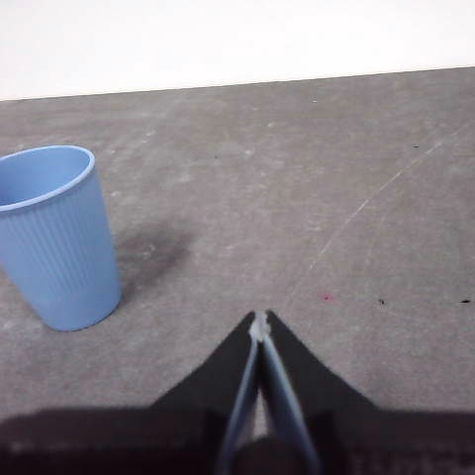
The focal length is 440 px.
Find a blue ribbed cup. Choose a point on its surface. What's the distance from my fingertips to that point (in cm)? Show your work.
Where the fingertips would meet: at (260, 322), depth ≈ 13.4 cm
Blue ribbed cup: at (32, 203), depth ≈ 24.3 cm
Ahead = object depth - fingertip depth = 24.3 - 13.4 = 10.9 cm
Right of the fingertips ≈ -12.4 cm
Down from the fingertips ≈ -4.4 cm
Distance = sqrt(ahead^2 + right^2 + down^2) = sqrt(10.9^2 + (-12.4)^2 + (-4.4)^2) = 17.1 cm
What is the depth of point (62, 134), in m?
0.64
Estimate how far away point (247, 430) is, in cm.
10.8
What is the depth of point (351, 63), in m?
0.70
